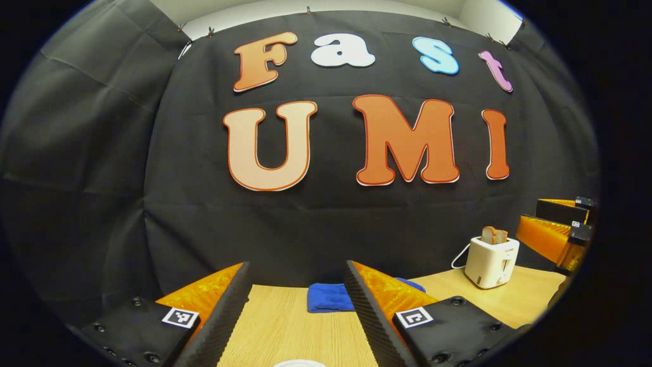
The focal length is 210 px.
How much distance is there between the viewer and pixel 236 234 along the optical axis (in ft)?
1.928

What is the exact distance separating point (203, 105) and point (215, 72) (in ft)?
0.672

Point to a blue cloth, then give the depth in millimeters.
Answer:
[326,297], 493 millimeters

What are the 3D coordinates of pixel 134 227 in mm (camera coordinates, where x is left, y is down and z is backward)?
(654, 186, -442)

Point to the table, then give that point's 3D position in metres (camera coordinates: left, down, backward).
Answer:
[281,328], at (0.088, 0.403, -0.362)

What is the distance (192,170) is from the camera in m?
0.595

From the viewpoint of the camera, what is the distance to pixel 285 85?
62.5 cm

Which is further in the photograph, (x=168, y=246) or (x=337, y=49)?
(x=337, y=49)

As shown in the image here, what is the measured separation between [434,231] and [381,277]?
0.582m

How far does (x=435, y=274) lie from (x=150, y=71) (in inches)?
57.55

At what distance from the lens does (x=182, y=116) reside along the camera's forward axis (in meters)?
0.601

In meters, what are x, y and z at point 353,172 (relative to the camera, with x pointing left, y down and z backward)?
(-0.081, -0.037, -0.587)

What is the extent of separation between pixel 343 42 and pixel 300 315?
3.532ft

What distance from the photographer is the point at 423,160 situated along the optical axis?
1.877 ft

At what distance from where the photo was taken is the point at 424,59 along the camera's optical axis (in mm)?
580

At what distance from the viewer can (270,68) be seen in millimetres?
641

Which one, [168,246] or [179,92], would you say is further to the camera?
[179,92]

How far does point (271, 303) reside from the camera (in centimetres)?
48.8

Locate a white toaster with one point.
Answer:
(491, 262)
